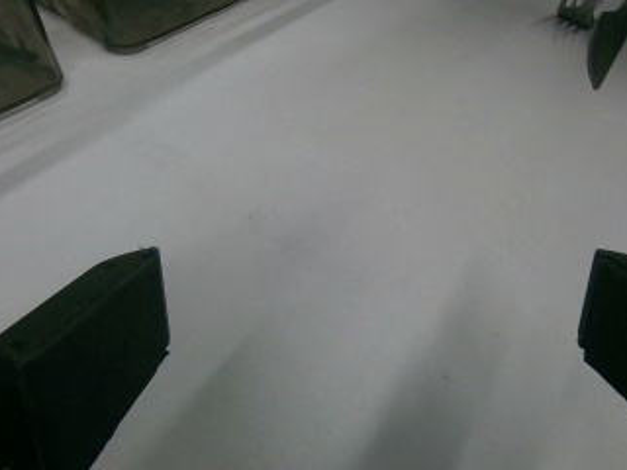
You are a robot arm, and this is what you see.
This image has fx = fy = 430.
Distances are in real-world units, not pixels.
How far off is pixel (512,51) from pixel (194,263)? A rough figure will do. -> About 216mm, straight-line.
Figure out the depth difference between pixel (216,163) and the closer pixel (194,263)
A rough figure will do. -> About 25mm further away.
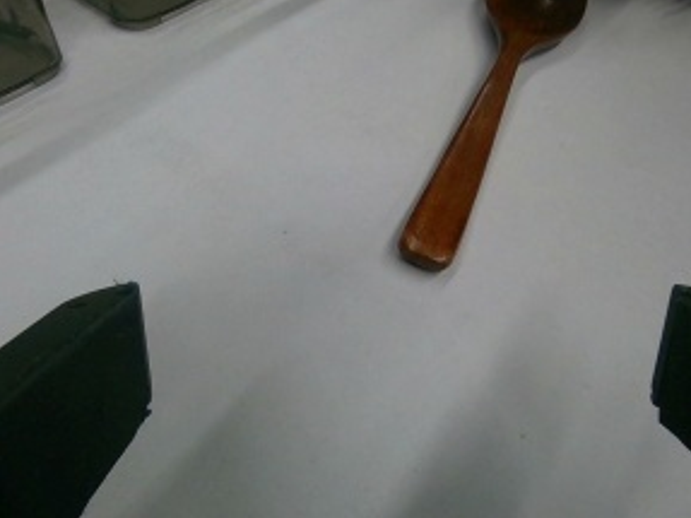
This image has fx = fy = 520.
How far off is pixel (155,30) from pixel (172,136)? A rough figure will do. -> About 57mm, straight-line.
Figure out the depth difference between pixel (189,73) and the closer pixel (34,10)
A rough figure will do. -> About 26mm further away.
